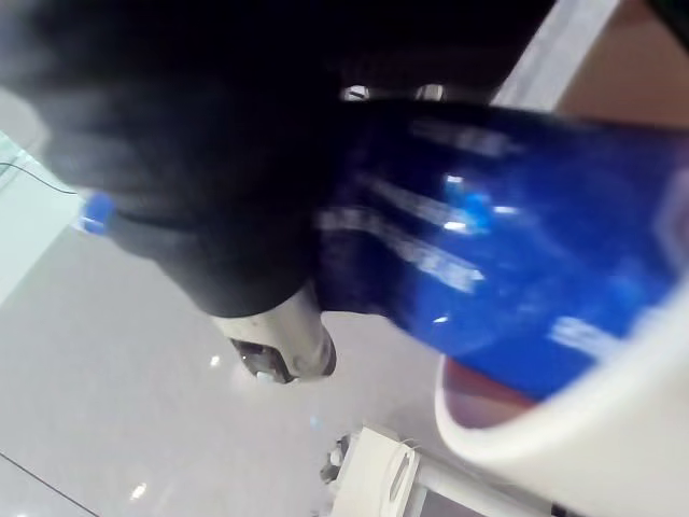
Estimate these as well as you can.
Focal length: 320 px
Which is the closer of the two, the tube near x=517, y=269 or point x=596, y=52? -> tube near x=517, y=269
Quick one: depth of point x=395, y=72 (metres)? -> 0.074
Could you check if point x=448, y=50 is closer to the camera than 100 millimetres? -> yes
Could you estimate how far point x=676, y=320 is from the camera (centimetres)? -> 4.1
